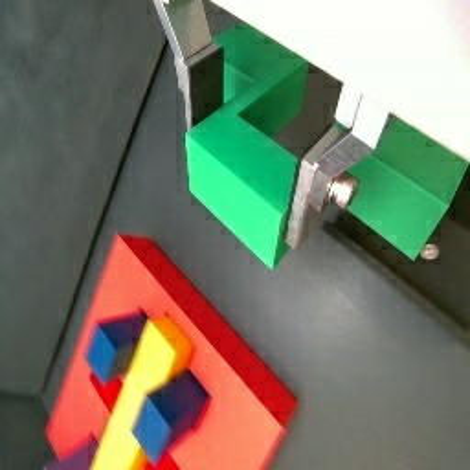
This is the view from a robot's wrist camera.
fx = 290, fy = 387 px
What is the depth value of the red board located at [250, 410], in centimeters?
24.9
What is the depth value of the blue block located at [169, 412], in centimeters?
23.1
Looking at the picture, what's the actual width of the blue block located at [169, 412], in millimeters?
42
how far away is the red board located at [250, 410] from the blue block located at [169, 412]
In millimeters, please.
69
